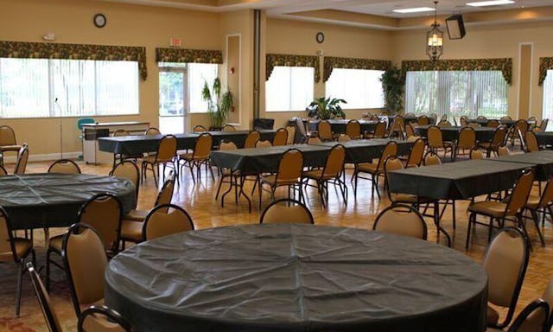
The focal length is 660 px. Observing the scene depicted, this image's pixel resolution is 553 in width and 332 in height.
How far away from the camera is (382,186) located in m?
10.4

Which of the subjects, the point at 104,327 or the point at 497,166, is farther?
the point at 497,166

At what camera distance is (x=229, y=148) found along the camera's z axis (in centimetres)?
912

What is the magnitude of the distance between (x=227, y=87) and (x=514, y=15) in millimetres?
7652

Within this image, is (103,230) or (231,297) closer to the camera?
(231,297)

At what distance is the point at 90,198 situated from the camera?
479cm

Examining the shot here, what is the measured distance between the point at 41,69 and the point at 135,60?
2042 millimetres

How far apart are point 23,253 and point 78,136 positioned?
956 centimetres

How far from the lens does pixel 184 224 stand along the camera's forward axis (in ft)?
14.1

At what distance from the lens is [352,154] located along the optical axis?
9.26m

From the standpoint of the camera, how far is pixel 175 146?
10.1 m

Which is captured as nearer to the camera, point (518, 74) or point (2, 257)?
point (2, 257)

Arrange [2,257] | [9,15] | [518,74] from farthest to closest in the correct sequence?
[518,74] → [9,15] → [2,257]

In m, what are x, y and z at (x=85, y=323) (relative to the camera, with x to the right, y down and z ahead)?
(-0.76, 0.63, 2.63)

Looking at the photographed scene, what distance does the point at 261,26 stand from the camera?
15117 millimetres

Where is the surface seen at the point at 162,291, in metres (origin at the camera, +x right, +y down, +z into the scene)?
(-0.48, 0.53, 2.82)

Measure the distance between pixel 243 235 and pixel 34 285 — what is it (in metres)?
1.40

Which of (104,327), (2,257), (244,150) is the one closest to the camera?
(104,327)

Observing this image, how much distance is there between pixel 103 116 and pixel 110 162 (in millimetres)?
1748

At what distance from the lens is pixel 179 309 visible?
8.52 feet

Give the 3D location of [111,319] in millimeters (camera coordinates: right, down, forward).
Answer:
(-618, 576, 2486)

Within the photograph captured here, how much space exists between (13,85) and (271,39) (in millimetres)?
6772

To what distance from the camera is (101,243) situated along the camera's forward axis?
365 cm
